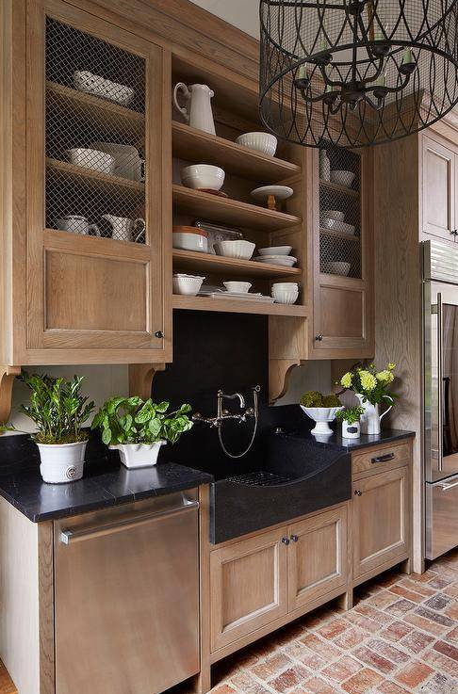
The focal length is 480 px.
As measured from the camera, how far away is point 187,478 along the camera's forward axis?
1.81 metres

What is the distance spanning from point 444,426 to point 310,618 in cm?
130

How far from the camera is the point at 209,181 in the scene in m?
2.16

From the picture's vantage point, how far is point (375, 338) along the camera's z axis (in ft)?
9.64

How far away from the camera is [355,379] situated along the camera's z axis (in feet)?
9.35

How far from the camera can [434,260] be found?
2.76 m

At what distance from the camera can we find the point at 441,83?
2662mm

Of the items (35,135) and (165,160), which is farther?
(165,160)

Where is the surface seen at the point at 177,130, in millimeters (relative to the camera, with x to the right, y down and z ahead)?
(-216, -912, 2028)

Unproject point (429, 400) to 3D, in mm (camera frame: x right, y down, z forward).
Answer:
(1137, 305, 2734)

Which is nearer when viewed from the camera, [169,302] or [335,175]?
[169,302]

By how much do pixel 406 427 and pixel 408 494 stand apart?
0.39 meters

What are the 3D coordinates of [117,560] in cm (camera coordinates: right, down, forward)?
(-37, 71, 160)

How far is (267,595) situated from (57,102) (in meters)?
2.10

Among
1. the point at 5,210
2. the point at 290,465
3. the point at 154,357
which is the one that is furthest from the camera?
the point at 290,465

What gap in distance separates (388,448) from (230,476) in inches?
34.9

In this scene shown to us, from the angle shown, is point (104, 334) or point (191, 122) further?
point (191, 122)

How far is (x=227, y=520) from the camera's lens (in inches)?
73.8

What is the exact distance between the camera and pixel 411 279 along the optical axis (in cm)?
278

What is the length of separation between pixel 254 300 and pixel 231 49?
1124mm

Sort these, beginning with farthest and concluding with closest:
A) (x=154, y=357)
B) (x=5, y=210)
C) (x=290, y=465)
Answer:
(x=290, y=465) → (x=154, y=357) → (x=5, y=210)

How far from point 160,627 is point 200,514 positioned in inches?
15.8

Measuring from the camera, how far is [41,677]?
1442 mm
